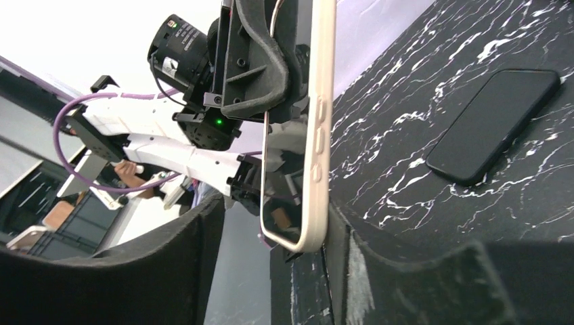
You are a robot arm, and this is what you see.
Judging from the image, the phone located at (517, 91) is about 15.2cm long.
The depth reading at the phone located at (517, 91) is 32.5cm.
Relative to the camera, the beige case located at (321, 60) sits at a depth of 12.9cm.
